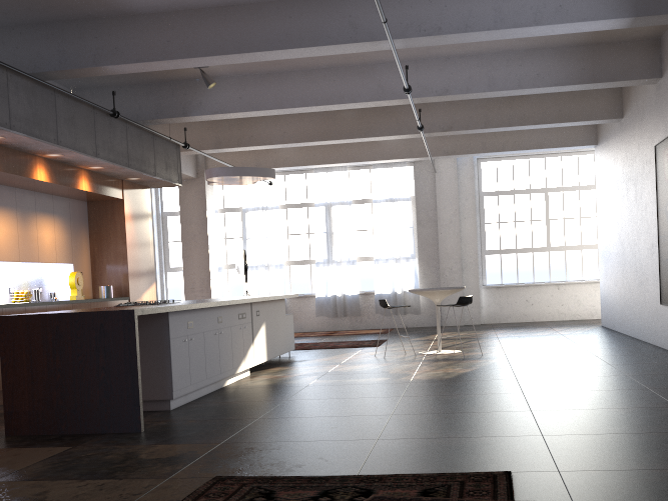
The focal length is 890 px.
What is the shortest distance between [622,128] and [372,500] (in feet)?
37.7

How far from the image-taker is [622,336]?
1419 centimetres

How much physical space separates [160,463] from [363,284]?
49.6 feet

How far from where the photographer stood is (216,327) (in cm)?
945

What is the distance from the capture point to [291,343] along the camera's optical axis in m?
13.3

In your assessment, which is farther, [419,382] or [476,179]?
[476,179]

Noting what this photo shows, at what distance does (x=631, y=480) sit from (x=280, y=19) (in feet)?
20.4

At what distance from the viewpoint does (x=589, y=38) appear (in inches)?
443

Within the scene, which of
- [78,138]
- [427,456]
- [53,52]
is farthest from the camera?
[78,138]

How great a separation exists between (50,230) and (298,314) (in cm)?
962

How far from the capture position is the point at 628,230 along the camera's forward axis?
14060mm

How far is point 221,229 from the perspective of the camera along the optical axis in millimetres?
21062

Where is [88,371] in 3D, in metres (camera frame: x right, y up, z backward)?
(-1.92, -0.95, -6.90)

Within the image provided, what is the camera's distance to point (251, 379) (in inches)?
410

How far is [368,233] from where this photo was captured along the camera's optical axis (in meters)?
20.5

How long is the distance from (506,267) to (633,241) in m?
6.60

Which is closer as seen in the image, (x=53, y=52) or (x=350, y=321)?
(x=53, y=52)

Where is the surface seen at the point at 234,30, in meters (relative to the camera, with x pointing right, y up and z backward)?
(-1.01, 2.23, -9.21)

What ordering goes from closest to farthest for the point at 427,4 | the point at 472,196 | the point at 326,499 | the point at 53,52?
the point at 326,499 → the point at 427,4 → the point at 53,52 → the point at 472,196

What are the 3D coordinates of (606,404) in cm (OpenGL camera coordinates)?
(219, -124, -704)

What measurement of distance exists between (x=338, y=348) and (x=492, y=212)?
707 centimetres

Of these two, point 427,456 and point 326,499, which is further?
point 427,456

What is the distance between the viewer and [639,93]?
12857mm
